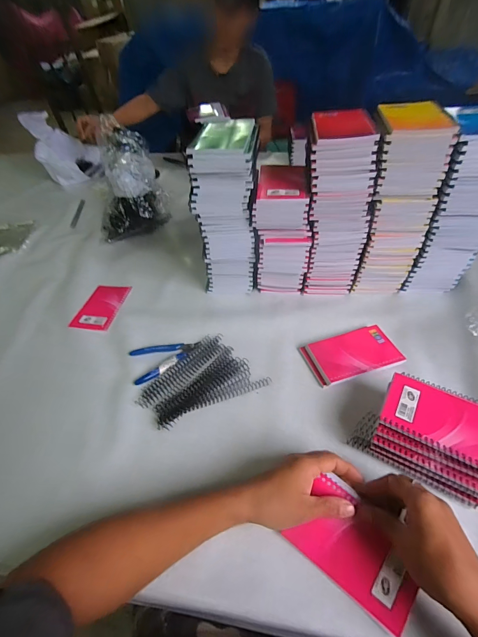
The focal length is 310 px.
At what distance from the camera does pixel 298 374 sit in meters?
0.488

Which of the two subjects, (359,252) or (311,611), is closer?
(311,611)

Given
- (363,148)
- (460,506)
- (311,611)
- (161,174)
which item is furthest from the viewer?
(161,174)

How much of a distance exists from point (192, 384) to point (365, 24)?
6.704 ft

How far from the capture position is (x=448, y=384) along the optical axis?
465mm

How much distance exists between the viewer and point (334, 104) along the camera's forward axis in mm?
1750

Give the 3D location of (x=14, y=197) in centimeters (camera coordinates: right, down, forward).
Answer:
(-70.0, -37.9, 95.9)

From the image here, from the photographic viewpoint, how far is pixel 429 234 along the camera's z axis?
20.12 inches

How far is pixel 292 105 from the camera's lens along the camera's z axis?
1774 mm

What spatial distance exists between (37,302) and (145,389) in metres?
0.337

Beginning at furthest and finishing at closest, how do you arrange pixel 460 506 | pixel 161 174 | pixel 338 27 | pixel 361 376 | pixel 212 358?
pixel 338 27
pixel 161 174
pixel 212 358
pixel 361 376
pixel 460 506

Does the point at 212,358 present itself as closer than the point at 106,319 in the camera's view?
Yes

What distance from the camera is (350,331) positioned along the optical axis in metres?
0.547

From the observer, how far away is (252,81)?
118.3 centimetres

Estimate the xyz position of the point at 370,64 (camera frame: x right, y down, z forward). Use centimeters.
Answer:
(70.3, -136.5, 165.2)

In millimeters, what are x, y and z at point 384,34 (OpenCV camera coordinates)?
(754, -1479, 1601)

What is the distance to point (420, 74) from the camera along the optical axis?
1727mm

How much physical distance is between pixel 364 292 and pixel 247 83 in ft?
3.432

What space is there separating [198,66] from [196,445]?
1269 millimetres

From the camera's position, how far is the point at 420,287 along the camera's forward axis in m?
0.591

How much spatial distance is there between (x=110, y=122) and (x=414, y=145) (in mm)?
865

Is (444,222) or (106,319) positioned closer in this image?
(444,222)

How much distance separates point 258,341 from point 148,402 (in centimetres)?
20.5
